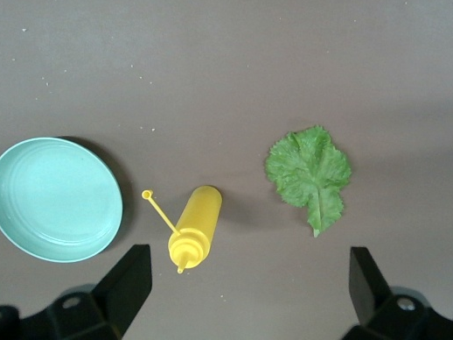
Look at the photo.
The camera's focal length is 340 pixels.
fingertips to the yellow squeeze bottle ... 0.235 meters
the leaf at pixel <310, 171> lateral position vs fingertips ... 0.064 meters to the right
